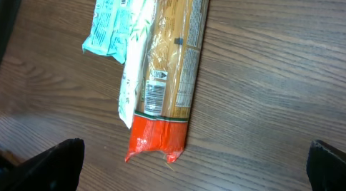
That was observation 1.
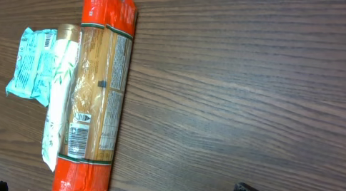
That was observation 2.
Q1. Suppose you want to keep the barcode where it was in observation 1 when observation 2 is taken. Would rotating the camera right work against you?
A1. Yes.

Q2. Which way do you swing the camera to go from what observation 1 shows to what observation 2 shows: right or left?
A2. Right.

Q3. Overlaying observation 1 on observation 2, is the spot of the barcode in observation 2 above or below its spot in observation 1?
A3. Below.

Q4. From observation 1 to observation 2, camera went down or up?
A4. Up.

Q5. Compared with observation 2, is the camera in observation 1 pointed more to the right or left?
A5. Left.

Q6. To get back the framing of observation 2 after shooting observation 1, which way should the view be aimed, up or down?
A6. Up.

